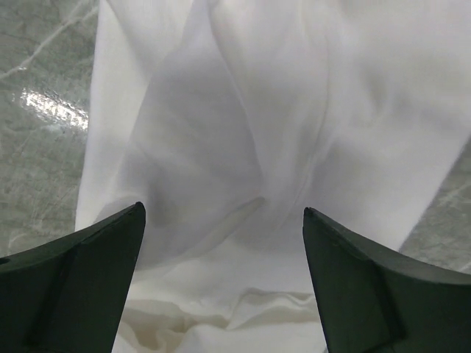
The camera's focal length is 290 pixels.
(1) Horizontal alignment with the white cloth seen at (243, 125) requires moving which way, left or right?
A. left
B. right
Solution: B.
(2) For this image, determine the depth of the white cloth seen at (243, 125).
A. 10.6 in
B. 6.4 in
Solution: B.
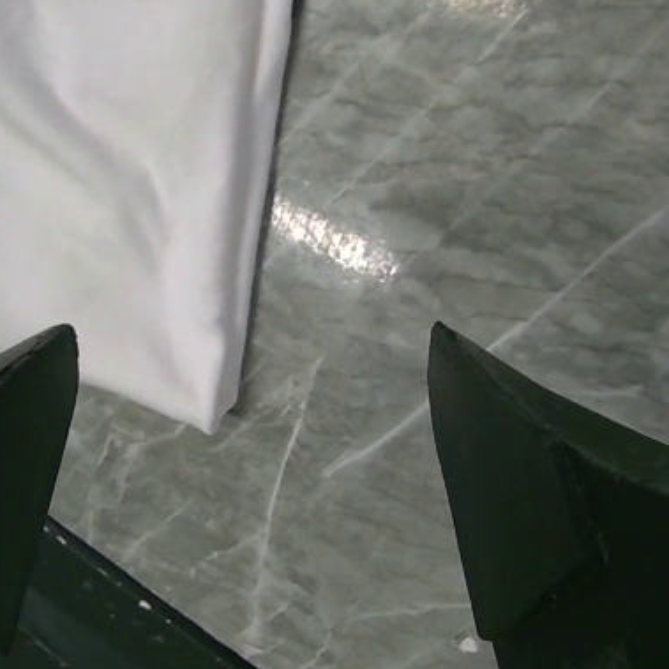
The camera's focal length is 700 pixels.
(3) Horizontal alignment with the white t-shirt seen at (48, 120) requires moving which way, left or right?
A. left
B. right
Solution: A.
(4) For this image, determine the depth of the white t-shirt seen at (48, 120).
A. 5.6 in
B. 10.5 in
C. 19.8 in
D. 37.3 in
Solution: B.
